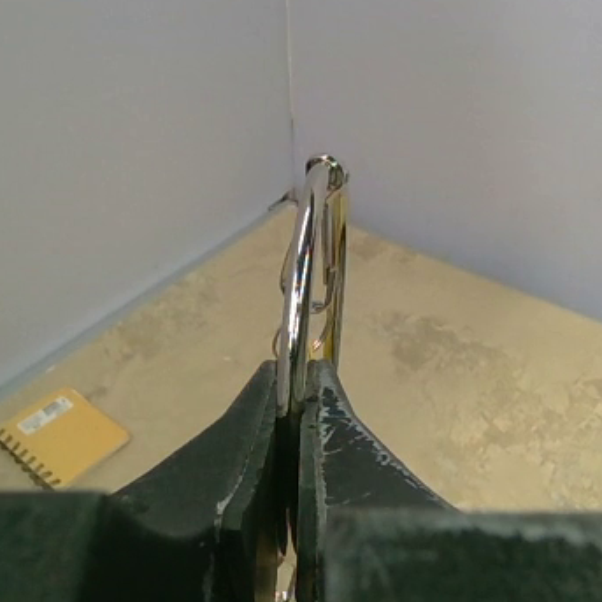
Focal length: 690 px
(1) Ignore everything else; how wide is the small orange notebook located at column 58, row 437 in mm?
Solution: 81 millimetres.
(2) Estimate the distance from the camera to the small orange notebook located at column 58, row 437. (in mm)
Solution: 632 millimetres.
